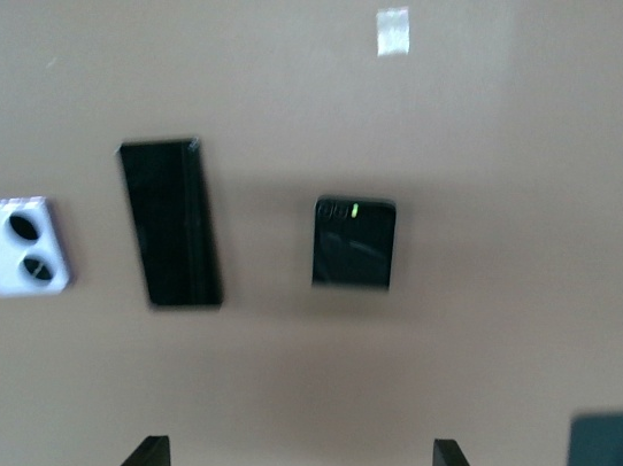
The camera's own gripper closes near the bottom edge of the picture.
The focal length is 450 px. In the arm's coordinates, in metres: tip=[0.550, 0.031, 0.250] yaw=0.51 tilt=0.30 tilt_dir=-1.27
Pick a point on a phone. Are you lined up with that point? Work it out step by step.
Phone: pixel (354, 228)
Where the gripper would land: (336, 243)
Gap right in the picture ≈ 0.015 m
Gap up in the picture ≈ 0.013 m
Picture right, in the arm's axes = (cos(yaw), sin(yaw)) = (cos(0.51), sin(0.51)) = (0.873, 0.488)
Picture up, in the arm's axes = (-sin(yaw), cos(yaw)) = (-0.488, 0.873)
Move = gap right × picture right + gap up × picture up = 0.015 × (0.873, 0.488) + 0.013 × (-0.488, 0.873) = (0.007, 0.019) m
New position = tip + move = (0.550, 0.031) + (0.007, 0.019) = (0.557, 0.050) m
Length of the move = √(0.007² + 0.019²) = 0.02025 m
Lined up (within 0.02 m)? 0.02025 ≥ 0.02, so no
